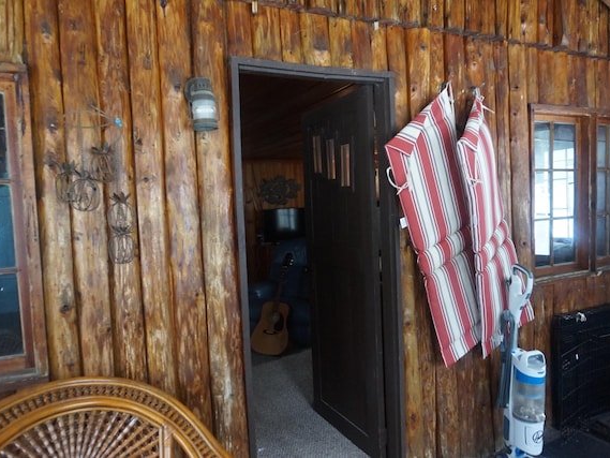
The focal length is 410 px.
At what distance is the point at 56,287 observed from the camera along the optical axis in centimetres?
157

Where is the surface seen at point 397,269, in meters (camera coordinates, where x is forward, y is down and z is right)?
(2.20, 0.22, 0.49)

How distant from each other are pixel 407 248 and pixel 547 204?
126 centimetres

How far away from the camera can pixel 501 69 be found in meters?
2.48

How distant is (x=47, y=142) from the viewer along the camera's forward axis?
1.54m

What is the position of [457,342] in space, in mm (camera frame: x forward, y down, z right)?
(2180, 595, 795)

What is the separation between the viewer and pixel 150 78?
1687 millimetres

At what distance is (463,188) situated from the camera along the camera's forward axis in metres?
2.15

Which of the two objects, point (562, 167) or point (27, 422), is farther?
point (562, 167)

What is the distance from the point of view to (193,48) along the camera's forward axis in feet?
5.76

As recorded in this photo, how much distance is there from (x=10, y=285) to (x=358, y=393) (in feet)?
6.24

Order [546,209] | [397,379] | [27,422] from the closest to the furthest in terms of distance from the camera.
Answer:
[27,422] < [397,379] < [546,209]

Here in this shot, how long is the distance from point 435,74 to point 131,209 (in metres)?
1.73

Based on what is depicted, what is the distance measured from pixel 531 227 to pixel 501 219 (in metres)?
0.44

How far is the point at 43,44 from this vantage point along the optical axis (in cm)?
153

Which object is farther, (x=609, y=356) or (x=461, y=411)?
(x=609, y=356)

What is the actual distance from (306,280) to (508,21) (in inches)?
115

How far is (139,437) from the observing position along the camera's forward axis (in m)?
1.56

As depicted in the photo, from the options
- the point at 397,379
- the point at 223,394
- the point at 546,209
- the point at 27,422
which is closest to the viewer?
the point at 27,422

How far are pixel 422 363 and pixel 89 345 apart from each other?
1673mm

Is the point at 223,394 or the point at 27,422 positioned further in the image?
the point at 223,394

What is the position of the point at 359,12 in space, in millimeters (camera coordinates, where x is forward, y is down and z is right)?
(2076, -1084, 273)

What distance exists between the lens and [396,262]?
2.20m
